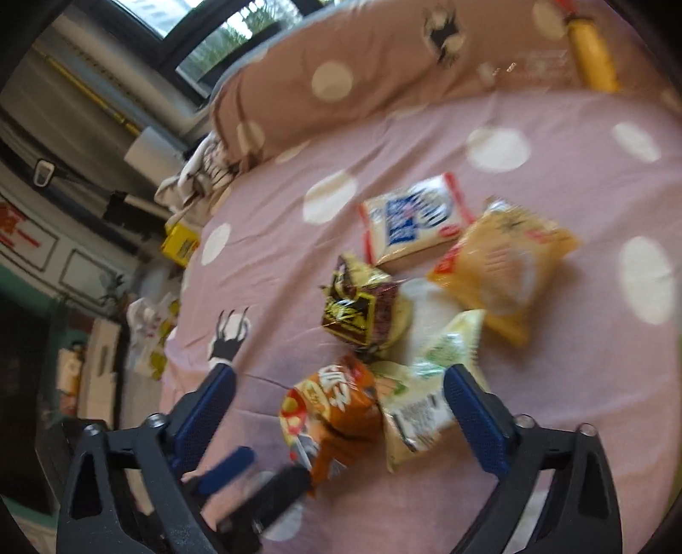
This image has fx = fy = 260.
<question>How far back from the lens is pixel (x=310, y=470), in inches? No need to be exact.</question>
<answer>Roughly 5 inches from the viewpoint.</answer>
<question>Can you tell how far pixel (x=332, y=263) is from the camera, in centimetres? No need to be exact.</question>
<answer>Close to 24 centimetres.</answer>
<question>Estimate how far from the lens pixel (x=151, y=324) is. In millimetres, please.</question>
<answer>About 630 millimetres from the camera.</answer>
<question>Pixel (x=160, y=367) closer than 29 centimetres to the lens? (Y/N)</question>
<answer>N</answer>
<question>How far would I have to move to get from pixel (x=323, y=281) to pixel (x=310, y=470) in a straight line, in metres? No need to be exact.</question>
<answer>My estimate is 0.16 metres.</answer>
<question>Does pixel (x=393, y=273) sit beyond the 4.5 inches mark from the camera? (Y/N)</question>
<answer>Y</answer>
